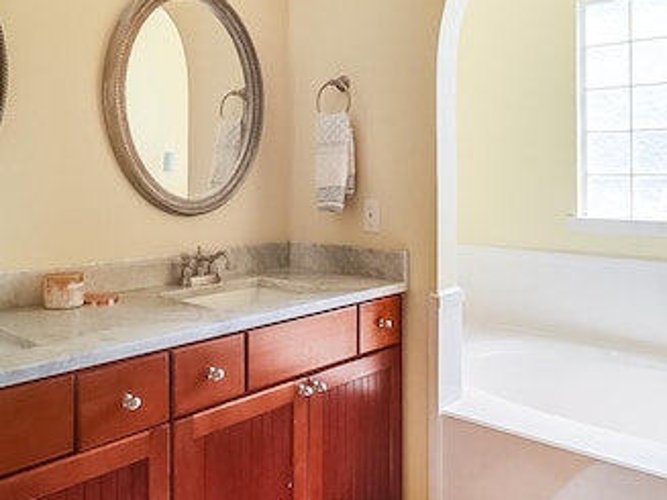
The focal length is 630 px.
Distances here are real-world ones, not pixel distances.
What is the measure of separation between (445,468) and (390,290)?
60 centimetres

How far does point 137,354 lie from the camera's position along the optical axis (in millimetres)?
1467

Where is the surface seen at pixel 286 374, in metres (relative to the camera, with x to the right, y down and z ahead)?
(-0.14, 0.35, 1.84)

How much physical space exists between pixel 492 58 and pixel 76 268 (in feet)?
7.91

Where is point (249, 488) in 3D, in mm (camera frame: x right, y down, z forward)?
(-227, 634, 1766)

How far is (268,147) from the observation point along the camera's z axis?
2.45 metres

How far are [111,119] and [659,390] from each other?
2461mm

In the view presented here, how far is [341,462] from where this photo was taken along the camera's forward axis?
80.4 inches

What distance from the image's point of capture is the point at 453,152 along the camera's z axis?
2183 millimetres

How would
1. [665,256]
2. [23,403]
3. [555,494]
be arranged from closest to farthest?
1. [23,403]
2. [555,494]
3. [665,256]

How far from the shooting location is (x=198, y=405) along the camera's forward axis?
161 centimetres

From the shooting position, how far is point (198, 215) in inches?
88.1

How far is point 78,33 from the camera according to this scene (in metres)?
1.84

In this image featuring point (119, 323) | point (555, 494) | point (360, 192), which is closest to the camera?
point (119, 323)

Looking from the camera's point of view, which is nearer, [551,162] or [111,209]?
[111,209]

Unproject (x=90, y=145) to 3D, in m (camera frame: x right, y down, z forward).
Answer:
(-0.75, -0.32, 1.91)

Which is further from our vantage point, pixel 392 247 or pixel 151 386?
pixel 392 247

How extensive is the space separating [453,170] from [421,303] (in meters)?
0.47

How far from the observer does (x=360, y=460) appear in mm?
2115

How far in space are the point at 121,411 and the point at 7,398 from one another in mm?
262

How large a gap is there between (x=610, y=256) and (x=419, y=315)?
133 centimetres

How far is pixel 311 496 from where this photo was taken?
1.94 meters

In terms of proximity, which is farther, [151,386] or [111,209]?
[111,209]
